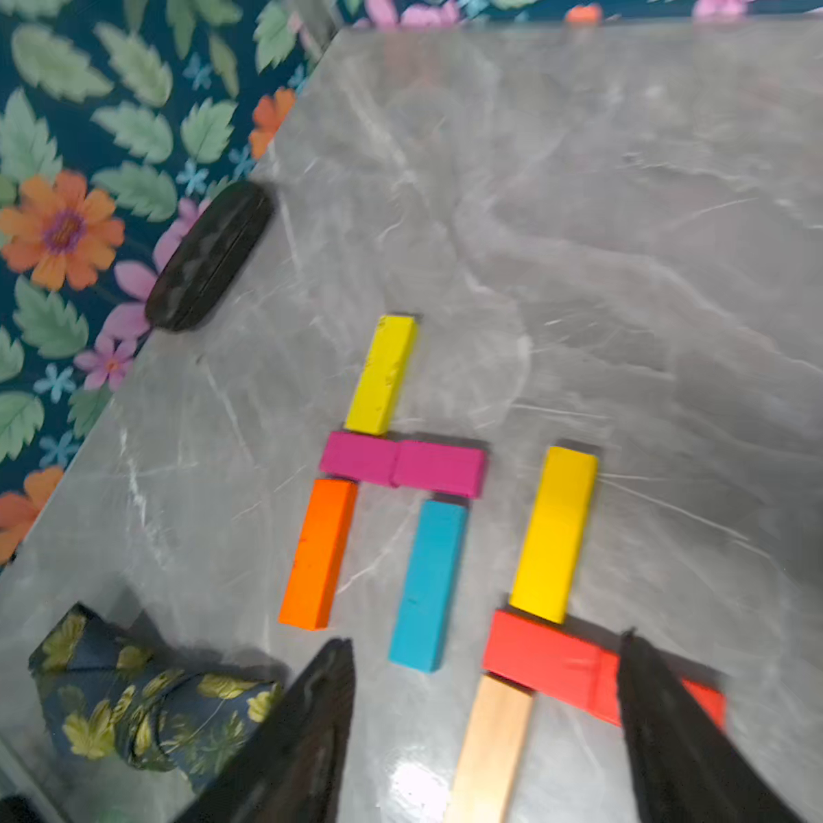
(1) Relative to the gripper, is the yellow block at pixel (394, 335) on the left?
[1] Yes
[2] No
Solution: [1] Yes
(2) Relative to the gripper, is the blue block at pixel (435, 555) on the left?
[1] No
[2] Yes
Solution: [2] Yes
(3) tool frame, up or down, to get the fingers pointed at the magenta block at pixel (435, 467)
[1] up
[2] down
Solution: [2] down
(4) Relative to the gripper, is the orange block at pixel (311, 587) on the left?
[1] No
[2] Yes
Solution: [2] Yes
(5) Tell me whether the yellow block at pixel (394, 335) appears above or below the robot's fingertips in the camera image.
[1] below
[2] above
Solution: [2] above
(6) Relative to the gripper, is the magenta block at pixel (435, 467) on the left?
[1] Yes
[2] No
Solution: [1] Yes
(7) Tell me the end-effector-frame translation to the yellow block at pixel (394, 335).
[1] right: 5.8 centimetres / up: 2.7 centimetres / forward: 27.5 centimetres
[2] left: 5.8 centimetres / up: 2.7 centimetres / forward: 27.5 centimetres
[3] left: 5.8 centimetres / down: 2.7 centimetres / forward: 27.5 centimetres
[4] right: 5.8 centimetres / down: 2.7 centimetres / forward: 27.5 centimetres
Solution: [3] left: 5.8 centimetres / down: 2.7 centimetres / forward: 27.5 centimetres
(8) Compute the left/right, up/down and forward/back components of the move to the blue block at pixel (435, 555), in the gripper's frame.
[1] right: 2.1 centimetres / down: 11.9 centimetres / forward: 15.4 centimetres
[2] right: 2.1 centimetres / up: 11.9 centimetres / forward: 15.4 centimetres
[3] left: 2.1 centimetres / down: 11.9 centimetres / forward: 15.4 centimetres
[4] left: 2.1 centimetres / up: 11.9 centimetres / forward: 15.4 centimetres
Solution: [3] left: 2.1 centimetres / down: 11.9 centimetres / forward: 15.4 centimetres
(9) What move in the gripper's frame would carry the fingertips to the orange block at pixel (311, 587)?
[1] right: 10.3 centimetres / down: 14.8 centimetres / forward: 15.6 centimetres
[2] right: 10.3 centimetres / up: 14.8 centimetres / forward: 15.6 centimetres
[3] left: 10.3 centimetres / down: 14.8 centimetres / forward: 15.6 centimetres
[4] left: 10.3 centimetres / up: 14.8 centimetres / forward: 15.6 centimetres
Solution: [3] left: 10.3 centimetres / down: 14.8 centimetres / forward: 15.6 centimetres
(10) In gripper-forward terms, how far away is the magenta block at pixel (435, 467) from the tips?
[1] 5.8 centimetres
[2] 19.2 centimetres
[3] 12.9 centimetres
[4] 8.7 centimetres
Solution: [2] 19.2 centimetres
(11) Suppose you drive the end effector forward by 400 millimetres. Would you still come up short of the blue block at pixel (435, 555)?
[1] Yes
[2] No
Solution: [2] No
